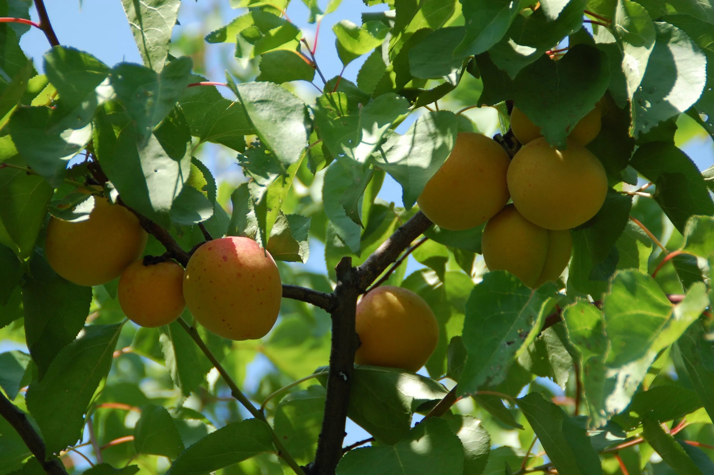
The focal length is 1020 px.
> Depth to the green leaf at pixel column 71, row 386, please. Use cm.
approx. 49.1 centimetres
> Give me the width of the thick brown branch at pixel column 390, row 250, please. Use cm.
approx. 1.0 centimetres
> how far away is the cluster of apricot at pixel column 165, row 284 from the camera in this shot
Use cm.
approx. 45.7 centimetres
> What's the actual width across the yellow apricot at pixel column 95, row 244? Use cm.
approx. 4.5 centimetres
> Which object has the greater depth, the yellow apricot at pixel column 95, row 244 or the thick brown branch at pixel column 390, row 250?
the thick brown branch
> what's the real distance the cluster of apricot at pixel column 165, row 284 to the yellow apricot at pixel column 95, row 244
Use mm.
approx. 35 millimetres
